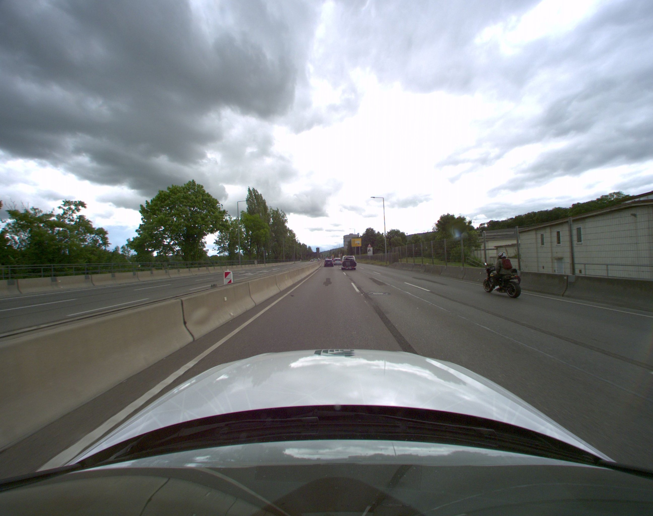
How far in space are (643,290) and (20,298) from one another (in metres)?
23.7

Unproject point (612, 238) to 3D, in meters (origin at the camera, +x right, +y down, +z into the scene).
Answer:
(21.62, -1.34, 18.80)

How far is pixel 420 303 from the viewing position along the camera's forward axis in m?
8.18

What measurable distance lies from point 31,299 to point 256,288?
35.1 feet

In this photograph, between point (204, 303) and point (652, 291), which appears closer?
point (204, 303)

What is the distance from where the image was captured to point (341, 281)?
16.7 meters

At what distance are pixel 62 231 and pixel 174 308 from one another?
21.4m

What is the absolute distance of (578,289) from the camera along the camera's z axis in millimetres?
8740

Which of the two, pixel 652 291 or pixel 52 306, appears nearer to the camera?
pixel 652 291

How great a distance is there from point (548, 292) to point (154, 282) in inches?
938

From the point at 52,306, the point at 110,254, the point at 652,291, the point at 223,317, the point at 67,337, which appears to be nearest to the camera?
the point at 67,337

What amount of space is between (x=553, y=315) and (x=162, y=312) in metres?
8.91

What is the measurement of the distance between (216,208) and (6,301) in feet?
82.7

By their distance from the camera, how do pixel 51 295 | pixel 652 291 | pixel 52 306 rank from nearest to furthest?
pixel 652 291, pixel 52 306, pixel 51 295

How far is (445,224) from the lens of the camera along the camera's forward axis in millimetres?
36018

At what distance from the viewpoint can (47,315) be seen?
291 inches

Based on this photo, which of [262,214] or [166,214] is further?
[262,214]

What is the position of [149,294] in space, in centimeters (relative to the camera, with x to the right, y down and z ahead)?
(-883, 182, 1191)

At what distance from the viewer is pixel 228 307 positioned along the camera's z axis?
6423 millimetres

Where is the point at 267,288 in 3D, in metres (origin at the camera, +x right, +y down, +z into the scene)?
(-2.64, 1.29, 10.11)

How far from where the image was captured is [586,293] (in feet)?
27.4

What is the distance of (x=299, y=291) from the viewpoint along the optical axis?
1160 centimetres

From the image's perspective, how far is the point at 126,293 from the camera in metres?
12.6
